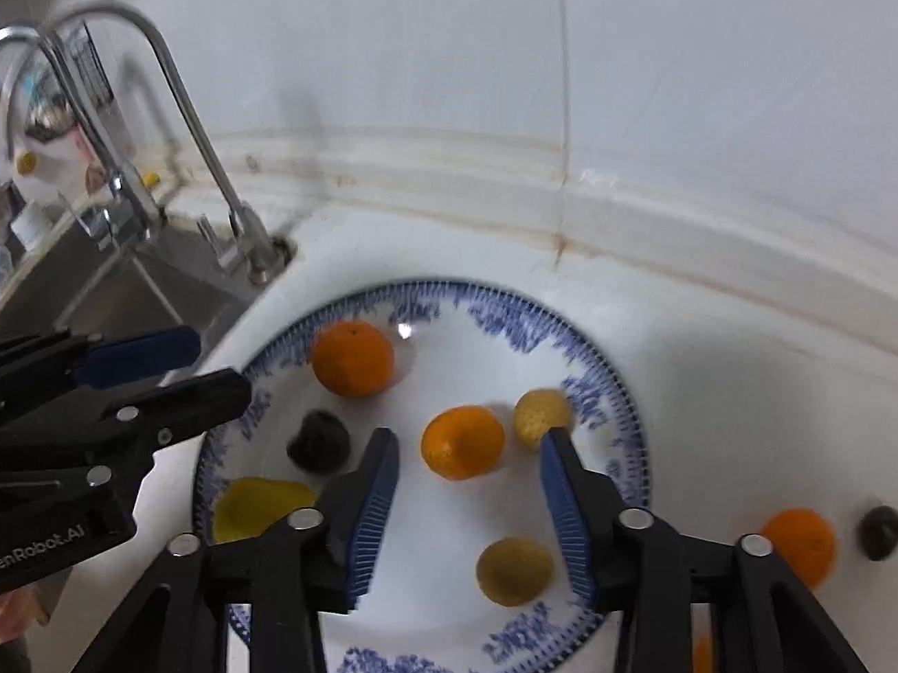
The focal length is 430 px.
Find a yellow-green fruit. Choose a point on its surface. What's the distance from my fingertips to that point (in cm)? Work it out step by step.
Where the fingertips would meet: pixel (471, 442), depth ≈ 12.9 cm
Yellow-green fruit: pixel (541, 408), depth ≈ 17.4 cm
Forward = object depth - fingertip depth = 17.4 - 12.9 = 4.5 cm
Right of the fingertips ≈ 3.0 cm
Down from the fingertips ≈ -0.2 cm
Straight-line distance = √(forward² + right² + down²) = √(4.5² + 3.0² + (-0.2)²) = 5.4 cm
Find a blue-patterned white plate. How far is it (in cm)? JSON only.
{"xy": [427, 644], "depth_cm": 13.0}
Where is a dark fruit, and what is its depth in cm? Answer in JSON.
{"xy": [319, 448], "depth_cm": 17.8}
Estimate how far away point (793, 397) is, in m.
0.177
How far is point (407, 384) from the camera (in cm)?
21.2
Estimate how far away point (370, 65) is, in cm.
23.9
